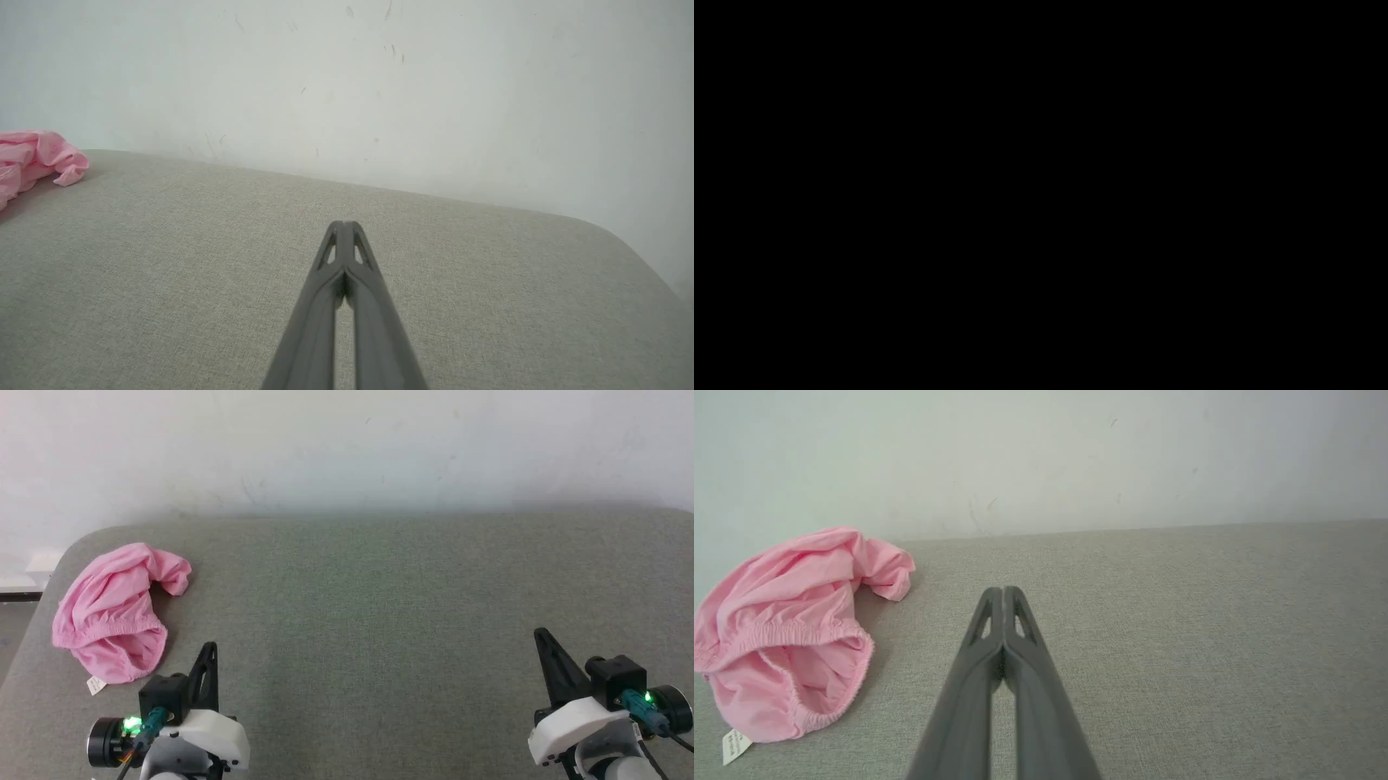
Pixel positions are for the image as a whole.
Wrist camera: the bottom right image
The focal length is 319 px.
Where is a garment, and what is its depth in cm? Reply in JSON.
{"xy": [787, 637], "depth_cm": 23.2}
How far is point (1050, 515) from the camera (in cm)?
59.7
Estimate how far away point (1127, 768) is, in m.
0.192
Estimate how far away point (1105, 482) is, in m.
0.562
